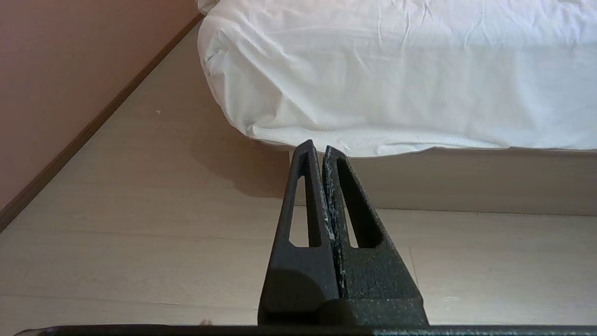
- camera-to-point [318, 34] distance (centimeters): 57
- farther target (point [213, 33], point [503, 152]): point [503, 152]
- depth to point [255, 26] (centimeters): 59
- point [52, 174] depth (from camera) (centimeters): 107
